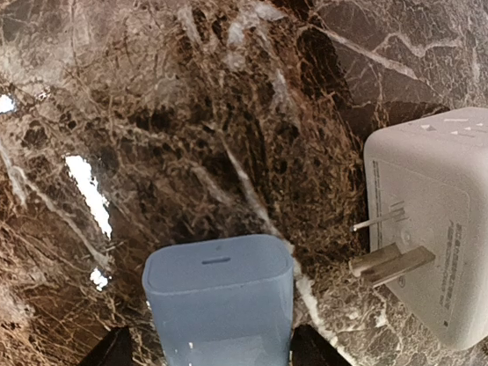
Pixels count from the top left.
gap between jaw tips and the white plug adapter at (431, 165), in centimeters? Tell me briefly.
8.4cm away.
